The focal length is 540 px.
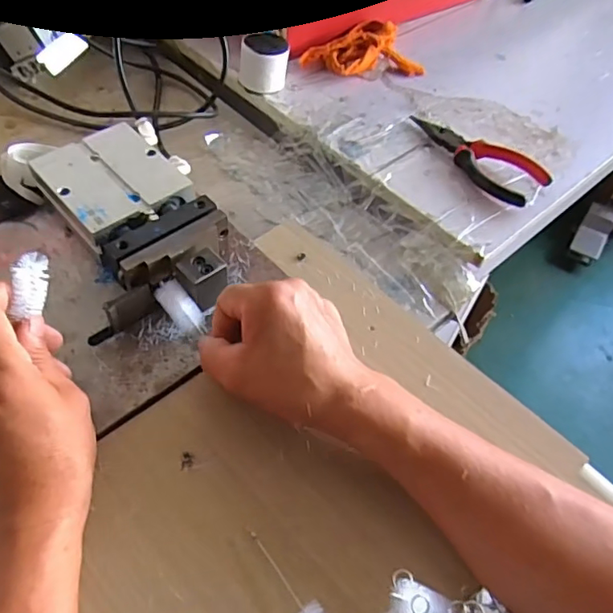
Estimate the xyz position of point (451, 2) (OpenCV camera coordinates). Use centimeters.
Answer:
(20.8, -43.8, 79.5)

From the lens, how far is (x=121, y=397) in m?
0.384

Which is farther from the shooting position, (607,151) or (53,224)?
(607,151)

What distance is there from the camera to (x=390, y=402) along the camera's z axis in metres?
0.330

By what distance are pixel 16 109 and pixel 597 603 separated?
67.5cm

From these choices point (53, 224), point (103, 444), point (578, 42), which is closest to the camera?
point (103, 444)

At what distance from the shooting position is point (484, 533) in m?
0.312

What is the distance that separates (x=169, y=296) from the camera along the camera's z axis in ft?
1.342

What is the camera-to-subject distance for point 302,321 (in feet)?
1.116

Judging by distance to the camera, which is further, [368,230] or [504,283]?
[504,283]

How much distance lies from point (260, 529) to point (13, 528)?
14.1cm

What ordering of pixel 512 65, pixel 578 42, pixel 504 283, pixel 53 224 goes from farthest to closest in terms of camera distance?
pixel 504 283, pixel 578 42, pixel 512 65, pixel 53 224

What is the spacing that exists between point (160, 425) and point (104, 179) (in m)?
0.222

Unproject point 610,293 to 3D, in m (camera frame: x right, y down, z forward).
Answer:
(0.891, -0.037, 1.615)

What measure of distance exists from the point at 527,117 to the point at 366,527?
51.4 cm

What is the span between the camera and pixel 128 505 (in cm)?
34.6

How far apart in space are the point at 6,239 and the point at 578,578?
488mm

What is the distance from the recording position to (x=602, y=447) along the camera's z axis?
123.9cm

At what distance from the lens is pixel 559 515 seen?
11.93 inches

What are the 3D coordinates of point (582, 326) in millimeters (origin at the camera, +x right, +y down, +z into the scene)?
(754, 55, 1503)

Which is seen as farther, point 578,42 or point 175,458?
point 578,42

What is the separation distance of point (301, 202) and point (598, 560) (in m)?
0.378

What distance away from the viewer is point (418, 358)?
428 mm
